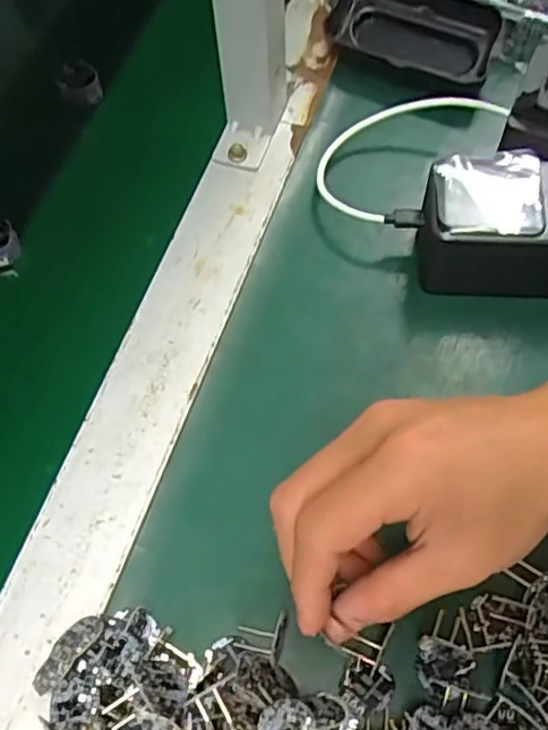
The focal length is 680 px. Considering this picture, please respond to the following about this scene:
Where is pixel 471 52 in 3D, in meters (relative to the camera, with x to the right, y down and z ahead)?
(0.127, -0.198, 0.452)

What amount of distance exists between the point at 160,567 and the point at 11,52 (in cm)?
82.7

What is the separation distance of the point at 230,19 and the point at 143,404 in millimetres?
207

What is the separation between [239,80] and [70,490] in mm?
251

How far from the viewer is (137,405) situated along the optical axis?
1.191 ft

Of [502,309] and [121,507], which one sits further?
[502,309]

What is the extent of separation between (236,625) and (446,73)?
1.188 ft

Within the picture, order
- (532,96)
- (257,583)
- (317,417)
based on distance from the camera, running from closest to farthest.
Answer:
(257,583)
(317,417)
(532,96)

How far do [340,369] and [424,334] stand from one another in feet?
0.168

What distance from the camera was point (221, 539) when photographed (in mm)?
325

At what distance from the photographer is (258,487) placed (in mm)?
338

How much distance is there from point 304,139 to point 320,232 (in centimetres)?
7.4

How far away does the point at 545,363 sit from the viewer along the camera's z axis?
36.5cm

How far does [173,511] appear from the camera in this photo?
1.089 ft

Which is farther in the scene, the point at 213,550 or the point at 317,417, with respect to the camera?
the point at 317,417

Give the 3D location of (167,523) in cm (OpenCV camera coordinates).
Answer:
(-5.2, 7.8, 33.0)

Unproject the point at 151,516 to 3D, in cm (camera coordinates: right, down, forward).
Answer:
(-6.1, 7.5, 33.4)

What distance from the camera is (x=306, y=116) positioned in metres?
0.450

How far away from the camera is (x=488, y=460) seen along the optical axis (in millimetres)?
225

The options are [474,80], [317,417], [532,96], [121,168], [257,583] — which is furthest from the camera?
[121,168]

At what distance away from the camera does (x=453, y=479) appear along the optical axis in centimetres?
22.1

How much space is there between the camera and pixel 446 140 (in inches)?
17.35
